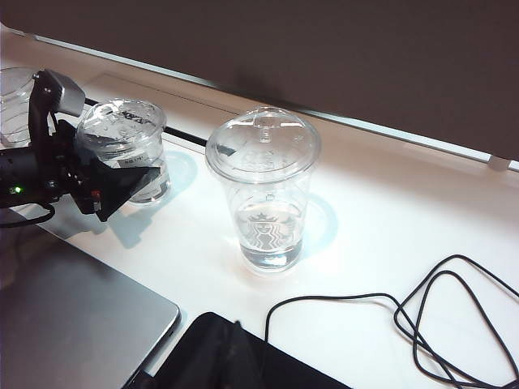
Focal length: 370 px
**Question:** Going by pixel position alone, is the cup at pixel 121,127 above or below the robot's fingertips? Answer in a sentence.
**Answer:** The cup at pixel 121,127 appears above the robot's fingertips in the 2D image.

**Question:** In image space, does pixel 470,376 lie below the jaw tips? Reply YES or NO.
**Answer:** YES.

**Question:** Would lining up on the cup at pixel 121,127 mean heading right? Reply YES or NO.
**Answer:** NO.

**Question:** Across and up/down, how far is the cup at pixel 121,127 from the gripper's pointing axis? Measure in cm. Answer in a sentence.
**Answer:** Aligning the claw with the cup at pixel 121,127 in gripper coordinates takes 15.3 cm left and 6.7 cm down.

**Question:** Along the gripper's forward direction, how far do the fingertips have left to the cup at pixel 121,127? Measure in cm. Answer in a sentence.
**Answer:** The forward offset of the cup at pixel 121,127 from the gripper's fingertips along the gripper's pointing direction is 31.4 cm.

